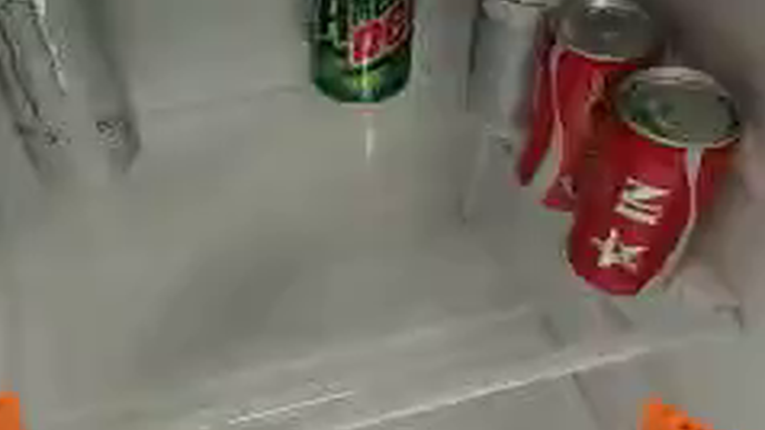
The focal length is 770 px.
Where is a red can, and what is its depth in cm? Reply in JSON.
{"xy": [663, 146], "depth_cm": 31.9}
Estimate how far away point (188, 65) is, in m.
0.489
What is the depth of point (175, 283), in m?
0.590
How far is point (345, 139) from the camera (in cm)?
55.5
